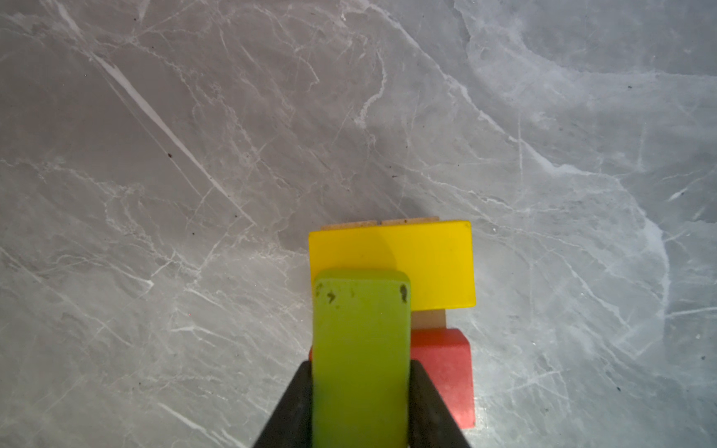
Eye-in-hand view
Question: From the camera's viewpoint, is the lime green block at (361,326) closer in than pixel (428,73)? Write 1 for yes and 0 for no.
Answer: 1

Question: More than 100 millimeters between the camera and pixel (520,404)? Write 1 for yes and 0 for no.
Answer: 1

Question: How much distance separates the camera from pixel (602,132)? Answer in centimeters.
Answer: Around 15.7 centimeters.

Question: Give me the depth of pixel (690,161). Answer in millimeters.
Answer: Its depth is about 156 millimeters.

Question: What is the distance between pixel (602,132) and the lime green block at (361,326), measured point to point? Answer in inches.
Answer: It's about 6.9 inches.

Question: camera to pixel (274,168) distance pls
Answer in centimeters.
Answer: Approximately 16.4 centimeters.

